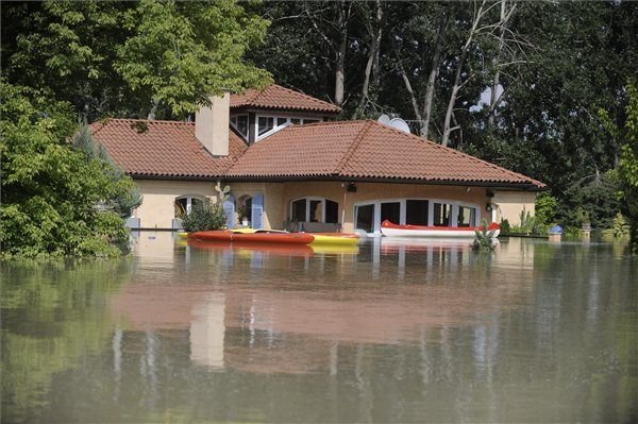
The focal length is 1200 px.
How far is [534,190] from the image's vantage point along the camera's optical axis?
188ft

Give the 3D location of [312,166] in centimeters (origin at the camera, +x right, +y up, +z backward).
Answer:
(-29, 189, -4969)

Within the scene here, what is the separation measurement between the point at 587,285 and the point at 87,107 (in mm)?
45760

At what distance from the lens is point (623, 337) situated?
16719mm

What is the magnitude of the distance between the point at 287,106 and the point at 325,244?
54.4 feet

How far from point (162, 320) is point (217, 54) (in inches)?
618

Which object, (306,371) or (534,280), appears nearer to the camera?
(306,371)

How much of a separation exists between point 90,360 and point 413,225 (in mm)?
37612

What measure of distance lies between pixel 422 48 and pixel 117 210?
3303 cm

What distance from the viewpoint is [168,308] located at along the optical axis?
1895 centimetres

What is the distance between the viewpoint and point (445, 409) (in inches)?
444

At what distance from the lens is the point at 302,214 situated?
170 feet

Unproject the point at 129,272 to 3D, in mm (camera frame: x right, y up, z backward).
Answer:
(-4103, -1310, -25922)

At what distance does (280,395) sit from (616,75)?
59108 millimetres

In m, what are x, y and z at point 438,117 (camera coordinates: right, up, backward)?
(7.03, 5.56, -70.44)

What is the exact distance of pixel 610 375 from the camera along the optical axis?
528 inches

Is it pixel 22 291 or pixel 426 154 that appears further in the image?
pixel 426 154

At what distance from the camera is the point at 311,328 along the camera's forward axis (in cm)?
1691

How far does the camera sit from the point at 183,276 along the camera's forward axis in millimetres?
25578

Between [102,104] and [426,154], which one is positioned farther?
[102,104]

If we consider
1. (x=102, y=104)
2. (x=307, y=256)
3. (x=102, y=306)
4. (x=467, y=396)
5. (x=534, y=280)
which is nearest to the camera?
(x=467, y=396)

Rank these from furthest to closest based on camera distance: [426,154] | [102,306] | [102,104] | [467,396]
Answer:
[102,104]
[426,154]
[102,306]
[467,396]

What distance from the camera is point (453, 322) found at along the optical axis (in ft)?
59.2
